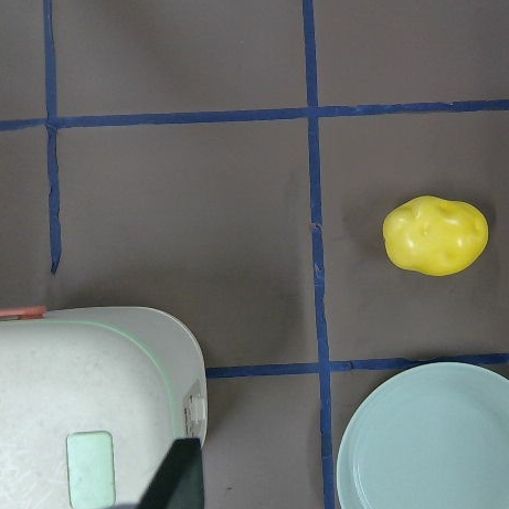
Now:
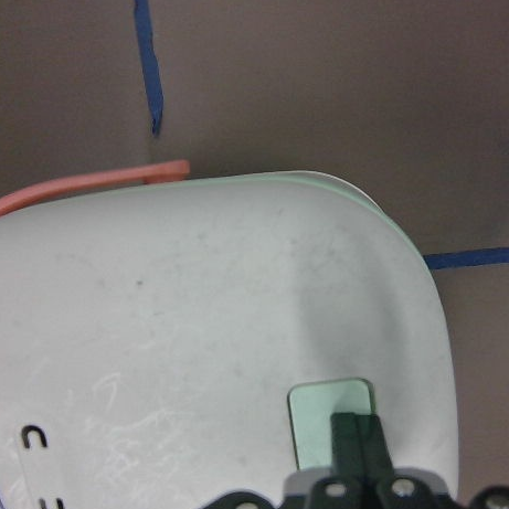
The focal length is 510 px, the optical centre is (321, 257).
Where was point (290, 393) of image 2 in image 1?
[68, 437]
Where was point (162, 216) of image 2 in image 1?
[15, 341]
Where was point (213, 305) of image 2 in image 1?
[33, 388]
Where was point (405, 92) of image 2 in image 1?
[222, 259]
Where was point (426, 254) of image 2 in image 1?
[232, 366]
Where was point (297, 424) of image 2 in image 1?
[70, 454]
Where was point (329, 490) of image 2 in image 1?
on the gripper
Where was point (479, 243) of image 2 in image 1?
[267, 360]
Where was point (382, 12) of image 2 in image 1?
[209, 210]
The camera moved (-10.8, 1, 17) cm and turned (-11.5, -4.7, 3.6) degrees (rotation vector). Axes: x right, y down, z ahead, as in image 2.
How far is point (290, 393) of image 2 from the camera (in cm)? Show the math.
In image 1: (68, 437)
Lens distortion: small
Without the rotation = (68, 437) rotated by (11.5, 4.7, -3.6) degrees = (137, 337)
Parallax in x = 137 − 290 = -153 px
Pixels from centre = 137 − 321 = -184 px
Depth = (focal length × move right − pixels from centre × move ahead) ÷ parallax = (510 × (-10.8) − (-184) × 17) ÷ (-153) = (-5508 − (-3128)) ÷ (-153) = -2380 ÷ (-153) = 15.6 cm
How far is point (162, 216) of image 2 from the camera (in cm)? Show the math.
In image 1: (15, 341)
Lens distortion: small
Without the rotation = (15, 341) rotated by (11.5, 4.7, -3.6) degrees = (76, 253)
Parallax in x = 76 − 162 = -86 px
Pixels from centre = 76 − 321 = -245 px
Depth = (focal length × move right − pixels from centre × move ahead) ÷ parallax = (510 × (-10.8) − (-245) × 17) ÷ (-86) = (-5508 − (-4165)) ÷ (-86) = -1343 ÷ (-86) = 15.6 cm
